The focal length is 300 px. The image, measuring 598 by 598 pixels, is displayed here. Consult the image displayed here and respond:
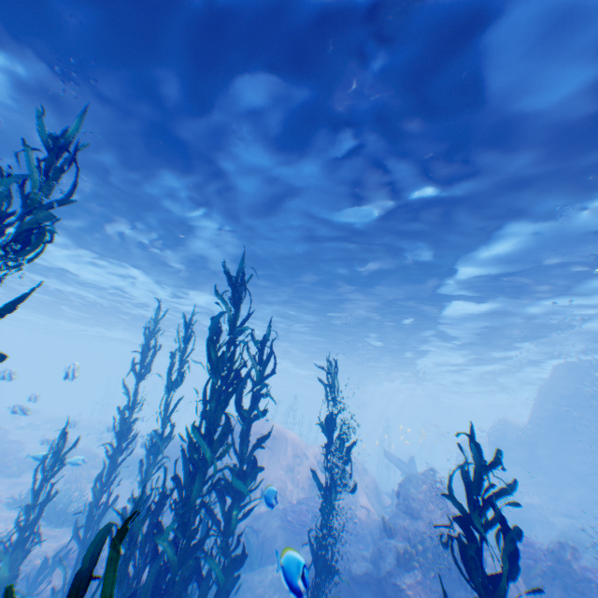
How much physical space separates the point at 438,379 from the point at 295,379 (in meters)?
31.8

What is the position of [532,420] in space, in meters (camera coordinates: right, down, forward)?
(18.43, 9.57, 23.64)

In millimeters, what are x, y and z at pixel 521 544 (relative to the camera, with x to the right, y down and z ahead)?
(7191, 7915, 9648)

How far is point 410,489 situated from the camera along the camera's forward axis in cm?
1172

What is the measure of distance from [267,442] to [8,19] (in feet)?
61.0

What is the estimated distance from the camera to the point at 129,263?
57.3ft

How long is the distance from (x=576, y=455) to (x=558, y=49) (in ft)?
85.7

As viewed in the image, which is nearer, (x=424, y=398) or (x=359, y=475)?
(x=359, y=475)

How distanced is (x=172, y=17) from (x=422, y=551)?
51.5 feet

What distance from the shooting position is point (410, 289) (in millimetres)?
15172

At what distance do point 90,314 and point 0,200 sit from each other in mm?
34691

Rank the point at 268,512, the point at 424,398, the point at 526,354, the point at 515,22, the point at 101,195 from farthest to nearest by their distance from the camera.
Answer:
the point at 424,398 > the point at 526,354 > the point at 268,512 > the point at 101,195 > the point at 515,22

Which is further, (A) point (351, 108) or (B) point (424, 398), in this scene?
(B) point (424, 398)

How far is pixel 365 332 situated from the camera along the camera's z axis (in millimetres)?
23297

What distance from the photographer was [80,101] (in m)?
7.82

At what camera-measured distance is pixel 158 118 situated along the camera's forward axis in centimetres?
795

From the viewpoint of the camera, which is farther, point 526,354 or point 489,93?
point 526,354

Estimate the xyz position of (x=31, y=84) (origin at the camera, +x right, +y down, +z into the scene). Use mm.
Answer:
(-6785, -5435, 7578)

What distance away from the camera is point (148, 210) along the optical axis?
39.7 feet

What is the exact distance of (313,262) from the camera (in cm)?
1404

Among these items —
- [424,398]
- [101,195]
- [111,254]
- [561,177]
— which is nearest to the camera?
[561,177]

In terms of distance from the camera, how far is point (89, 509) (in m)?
7.38

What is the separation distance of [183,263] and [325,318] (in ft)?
33.7
